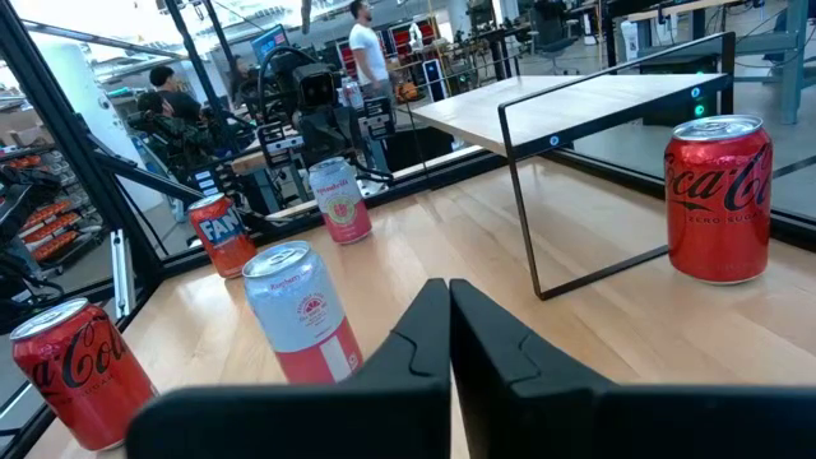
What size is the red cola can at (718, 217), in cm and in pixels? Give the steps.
Actual size ≈ 12.7 cm
Opposite edges: (718, 116), (718, 282)
Size in pixels = 282 - 116 = 166 px
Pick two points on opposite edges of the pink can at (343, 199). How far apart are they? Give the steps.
Actual size ≈ 6.5 cm
Opposite edges: (319, 207), (362, 193)
Size in pixels = sqrt((362 - 319)^2 + (207 - 193)^2) = 45 px
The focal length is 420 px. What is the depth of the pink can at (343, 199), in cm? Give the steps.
Distance = focal length * actual size / size in pixels = 420 * 6.5 / 45 = 60.7 cm
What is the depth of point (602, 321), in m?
0.330
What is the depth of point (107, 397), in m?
0.343
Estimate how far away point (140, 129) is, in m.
2.623
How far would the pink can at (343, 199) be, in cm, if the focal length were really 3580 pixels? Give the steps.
Distance = focal length * actual size / size in pixels = 3580 * 6.5 / 45 = 517.1 cm
